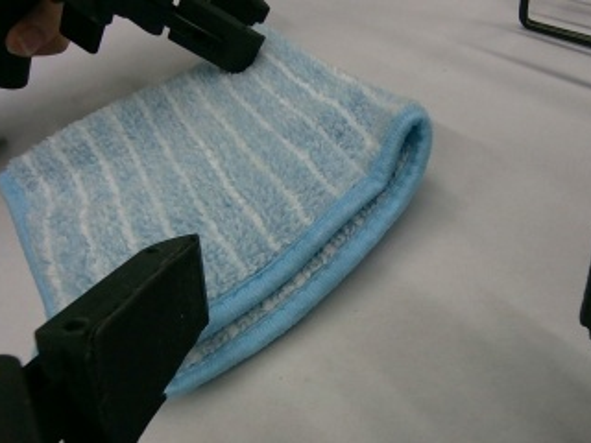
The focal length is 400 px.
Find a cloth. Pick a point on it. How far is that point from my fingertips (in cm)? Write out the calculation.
Where the fingertips would meet: pixel (387, 244), depth ≈ 11.2 cm
Cloth: pixel (244, 211), depth ≈ 14.7 cm
Forward = object depth - fingertip depth = 14.7 - 11.2 = 3.5 cm
Right of the fingertips ≈ -5.0 cm
Down from the fingertips ≈ -1.0 cm
Total distance = √(forward² + right² + down²) = √(3.5² + (-5.0)² + (-1.0)²) = 6.2 cm
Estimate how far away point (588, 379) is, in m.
0.11
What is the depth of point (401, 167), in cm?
14.5
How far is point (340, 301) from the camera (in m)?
0.14
